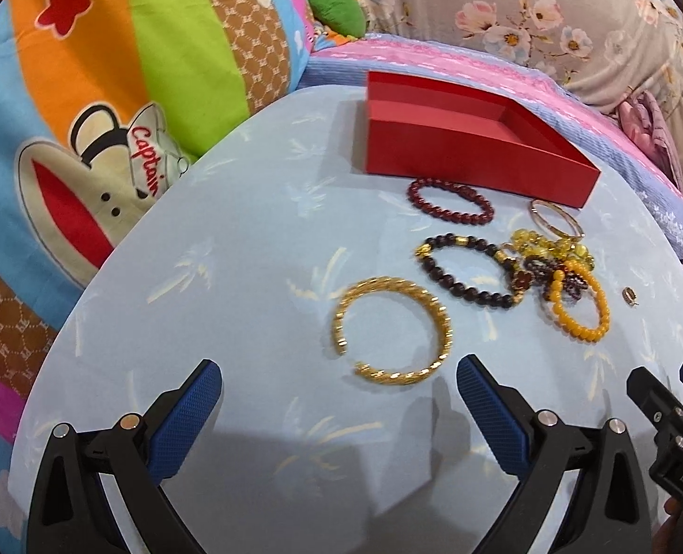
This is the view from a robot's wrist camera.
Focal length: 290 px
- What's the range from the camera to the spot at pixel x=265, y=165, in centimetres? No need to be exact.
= 24
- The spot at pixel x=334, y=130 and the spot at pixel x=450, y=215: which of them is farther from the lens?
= spot at pixel x=334, y=130
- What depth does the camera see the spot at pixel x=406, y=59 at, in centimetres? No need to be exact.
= 52
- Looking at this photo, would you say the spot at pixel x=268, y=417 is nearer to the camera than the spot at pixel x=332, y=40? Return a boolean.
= true
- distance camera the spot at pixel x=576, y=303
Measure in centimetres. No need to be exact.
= 15
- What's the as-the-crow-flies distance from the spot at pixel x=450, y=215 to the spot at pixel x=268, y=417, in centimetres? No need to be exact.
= 17
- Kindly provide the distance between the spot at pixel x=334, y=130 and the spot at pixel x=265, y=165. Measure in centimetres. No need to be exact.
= 10
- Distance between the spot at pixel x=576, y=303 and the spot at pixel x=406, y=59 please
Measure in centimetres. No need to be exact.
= 64
